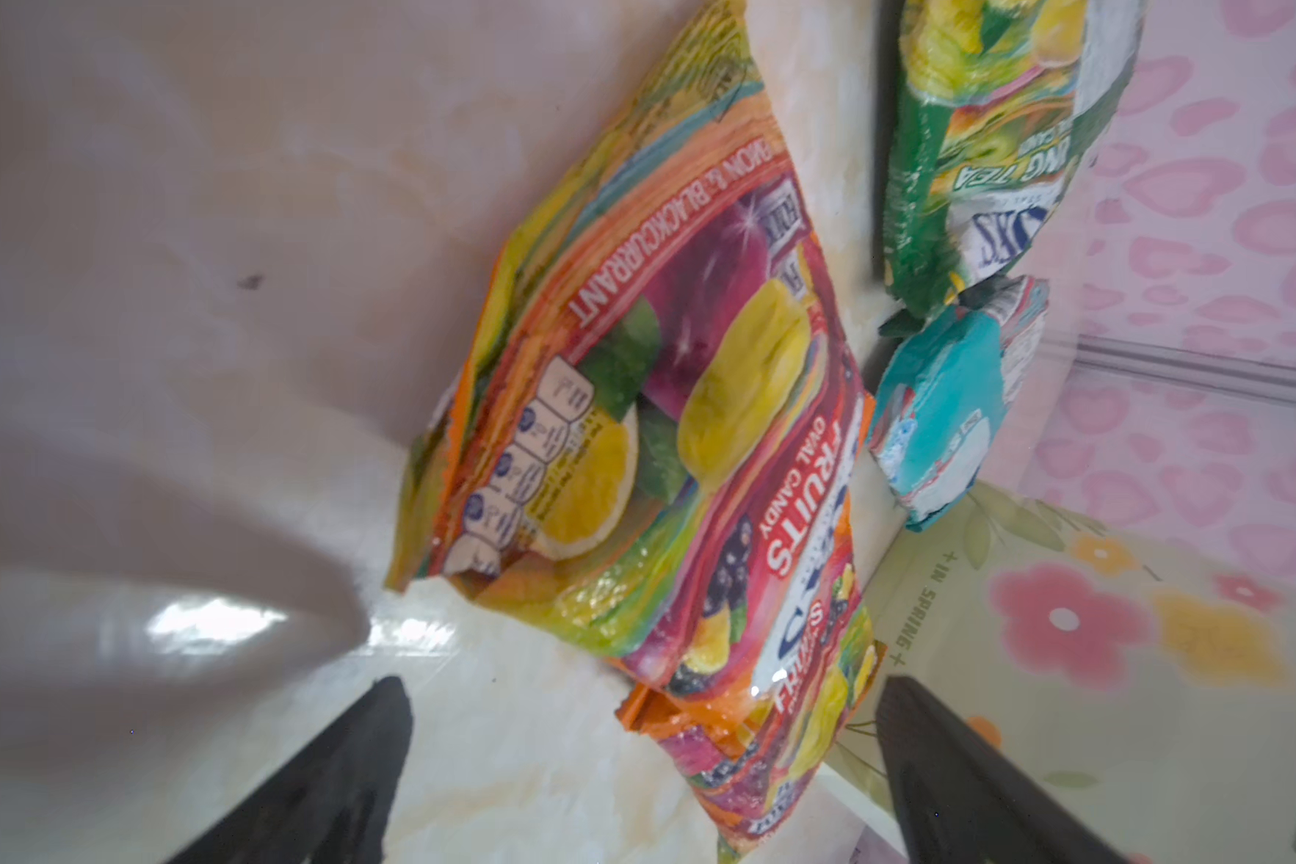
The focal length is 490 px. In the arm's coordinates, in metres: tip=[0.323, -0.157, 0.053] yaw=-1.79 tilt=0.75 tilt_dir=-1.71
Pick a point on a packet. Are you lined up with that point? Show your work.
Packet: at (627, 473)
Going straight down, the gripper lands at: (607, 678)
Error right in the image: about 0.010 m
Error up in the image: about 0.039 m
Image right, in the arm's axes = (cos(yaw), sin(yaw)) = (cos(-1.79), sin(-1.79)) = (-0.217, -0.976)
Image up, in the arm's axes = (-sin(yaw), cos(yaw)) = (0.976, -0.217)
Move = error right * image right + error up * image up = 0.010 * (-0.217, -0.976) + 0.039 * (0.976, -0.217) = (0.036, -0.018) m
Goal = tip + move = (0.323, -0.157) + (0.036, -0.018) = (0.359, -0.175) m
Length of the move = sqrt(0.036^2 + (-0.018)^2) = 0.040 m
Lined up (within 0.02 m)? 0.040 >= 0.02, so no
